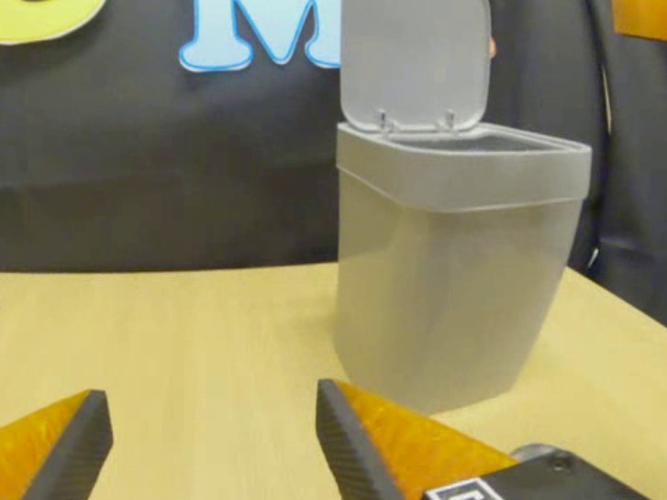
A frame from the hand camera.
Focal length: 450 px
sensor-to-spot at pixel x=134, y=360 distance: 52.5cm
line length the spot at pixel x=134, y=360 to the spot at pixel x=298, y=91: 58.2cm
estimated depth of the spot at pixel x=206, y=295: 71.4cm
